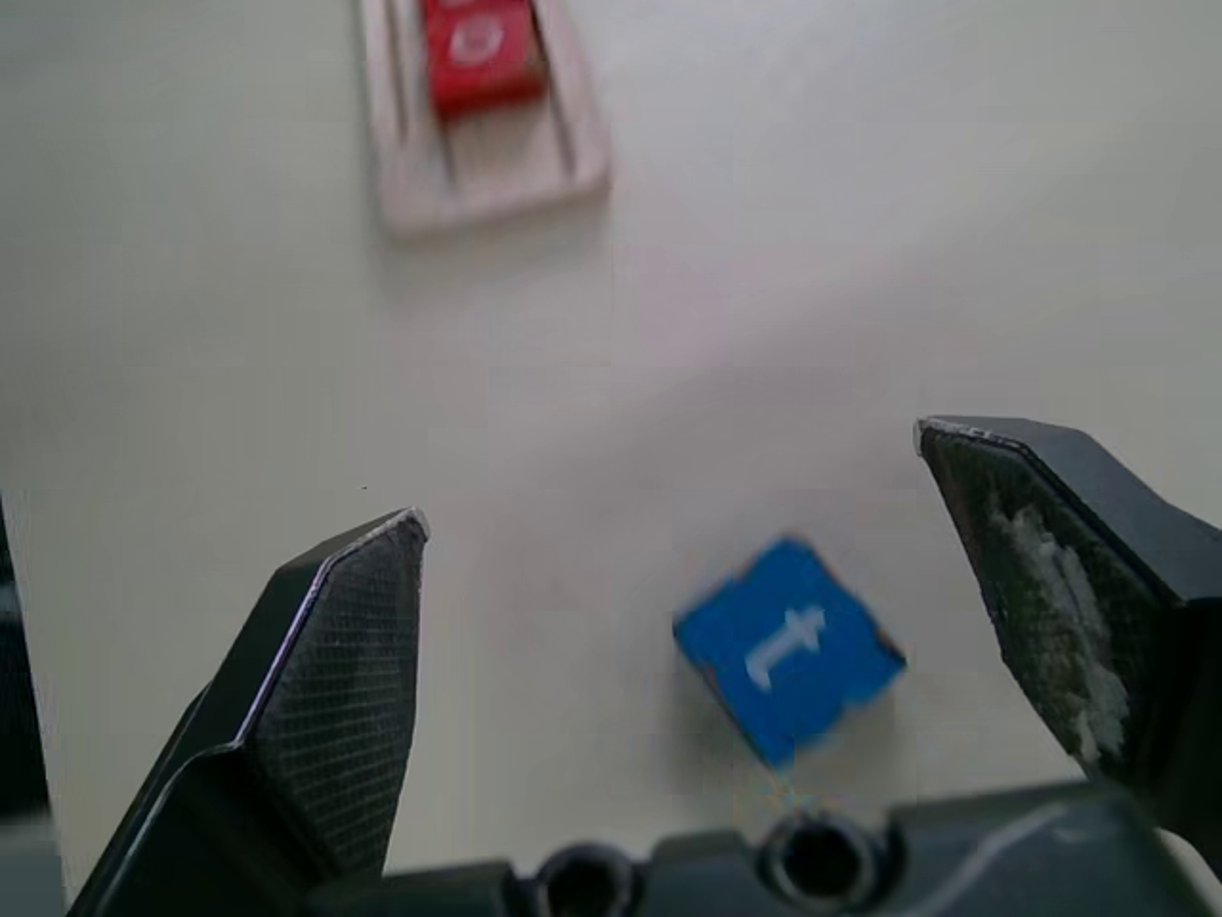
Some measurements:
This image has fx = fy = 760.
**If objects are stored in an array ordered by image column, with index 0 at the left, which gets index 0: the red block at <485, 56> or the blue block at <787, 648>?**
The red block.

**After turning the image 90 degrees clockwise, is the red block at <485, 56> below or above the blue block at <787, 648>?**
Above.

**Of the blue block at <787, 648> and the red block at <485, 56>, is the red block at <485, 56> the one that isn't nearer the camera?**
Yes.

